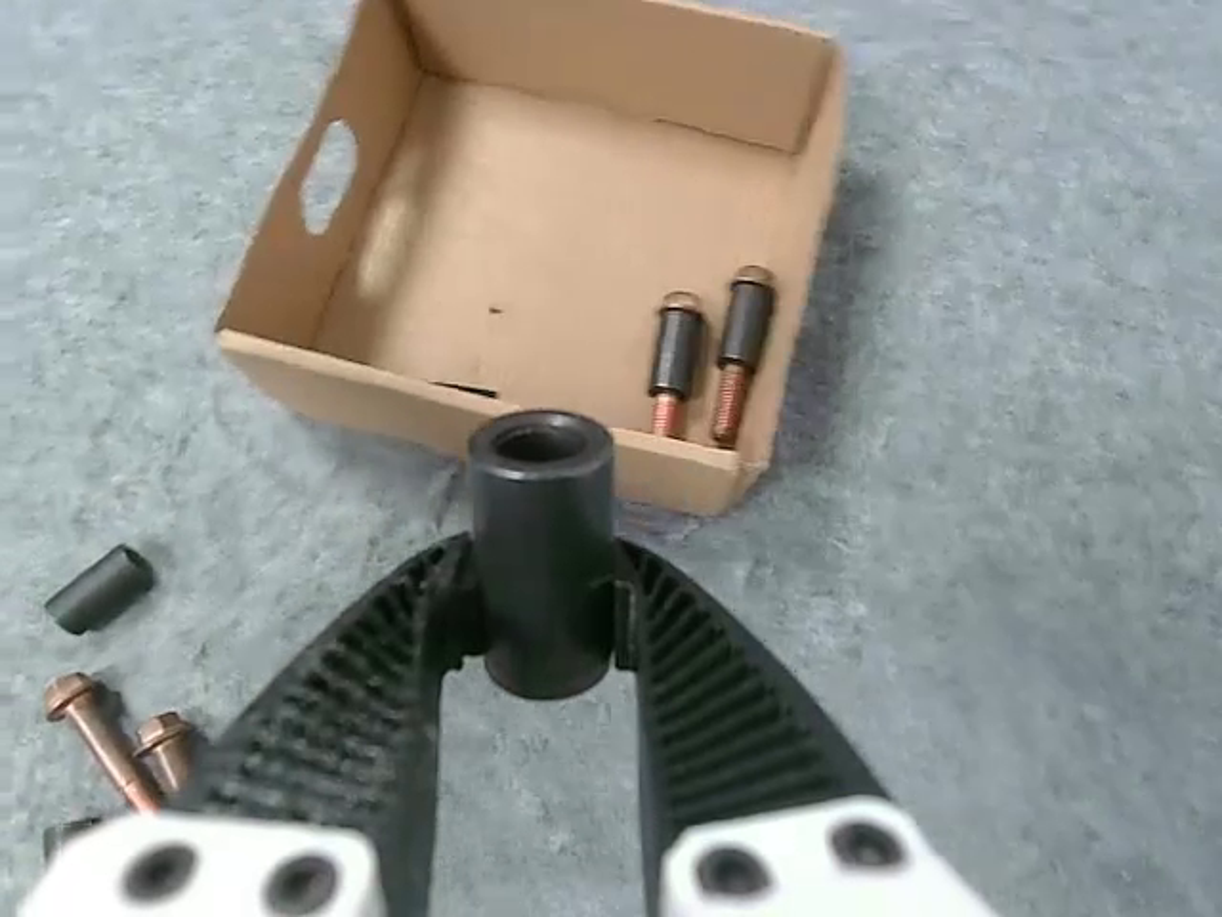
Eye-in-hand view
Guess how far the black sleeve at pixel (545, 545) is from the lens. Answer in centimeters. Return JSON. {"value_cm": 12.1}
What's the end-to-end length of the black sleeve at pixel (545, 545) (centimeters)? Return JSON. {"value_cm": 4.4}
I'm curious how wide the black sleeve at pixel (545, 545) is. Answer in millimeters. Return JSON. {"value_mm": 21}
